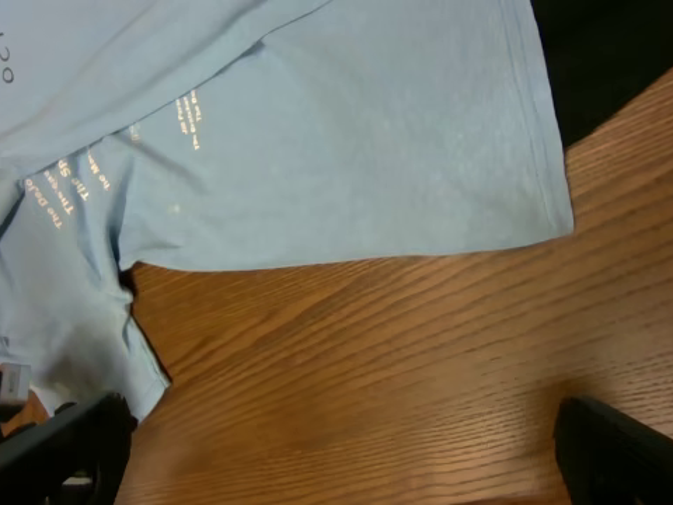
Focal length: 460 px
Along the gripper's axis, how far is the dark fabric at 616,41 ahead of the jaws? 18.1 cm.
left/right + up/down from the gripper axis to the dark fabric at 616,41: Right by 13.8 cm; up by 7.3 cm.
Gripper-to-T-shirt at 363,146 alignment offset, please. Right by 1.3 cm; up by 0.8 cm.
